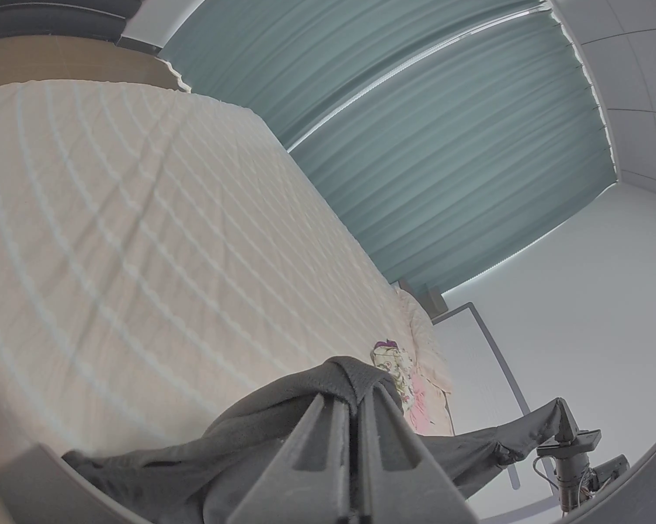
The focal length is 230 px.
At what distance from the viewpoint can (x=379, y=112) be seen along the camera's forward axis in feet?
4.52

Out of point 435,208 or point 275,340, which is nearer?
point 275,340

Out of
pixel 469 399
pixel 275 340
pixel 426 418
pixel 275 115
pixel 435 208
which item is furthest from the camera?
pixel 435 208

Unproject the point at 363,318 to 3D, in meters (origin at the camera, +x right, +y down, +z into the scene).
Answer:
(0.145, 0.234, 0.912)

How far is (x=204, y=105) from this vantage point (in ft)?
2.40

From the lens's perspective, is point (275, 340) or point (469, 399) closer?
point (275, 340)

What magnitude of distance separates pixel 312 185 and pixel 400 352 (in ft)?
3.42

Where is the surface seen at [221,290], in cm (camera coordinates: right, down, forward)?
(-21.6, 5.7, 43.7)

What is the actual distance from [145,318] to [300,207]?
31.35 inches

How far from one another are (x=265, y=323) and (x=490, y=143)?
73.73 inches

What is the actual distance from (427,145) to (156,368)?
1.80m

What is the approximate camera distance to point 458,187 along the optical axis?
1.51 m

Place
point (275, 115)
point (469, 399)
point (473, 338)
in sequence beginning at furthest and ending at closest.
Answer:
point (275, 115) > point (473, 338) > point (469, 399)

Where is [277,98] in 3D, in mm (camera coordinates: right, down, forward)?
(-387, -1181, 1418)

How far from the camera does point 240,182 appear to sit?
0.70 meters

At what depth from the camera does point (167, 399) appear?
24.7 centimetres

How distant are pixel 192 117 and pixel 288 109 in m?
1.03

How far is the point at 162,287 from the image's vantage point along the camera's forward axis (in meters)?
0.33

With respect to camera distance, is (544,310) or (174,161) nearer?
(174,161)

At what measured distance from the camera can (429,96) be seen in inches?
49.57

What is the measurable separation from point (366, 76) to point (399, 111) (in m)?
0.34

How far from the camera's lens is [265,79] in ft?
4.48

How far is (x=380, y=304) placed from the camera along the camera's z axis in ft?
3.79
